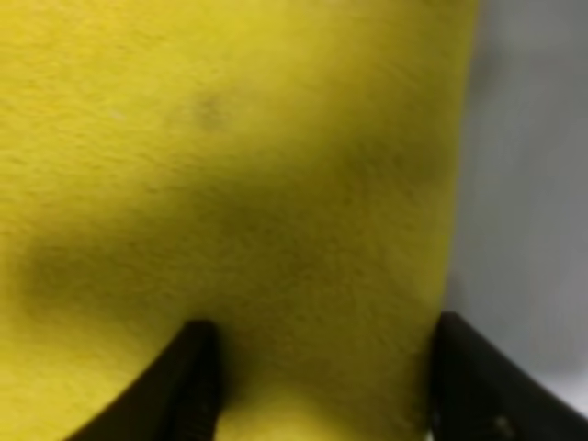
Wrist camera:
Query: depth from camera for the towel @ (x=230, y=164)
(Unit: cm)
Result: 10.1 cm or so.
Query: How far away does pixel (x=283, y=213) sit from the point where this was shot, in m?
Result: About 0.102 m.
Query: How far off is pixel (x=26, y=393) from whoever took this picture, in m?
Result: I'd estimate 0.108 m.
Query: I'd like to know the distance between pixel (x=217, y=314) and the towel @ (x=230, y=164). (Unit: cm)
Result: About 2.8 cm apart.
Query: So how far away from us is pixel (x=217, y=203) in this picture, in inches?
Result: Its depth is about 4.0 in.
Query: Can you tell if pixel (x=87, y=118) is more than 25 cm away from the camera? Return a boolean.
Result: false
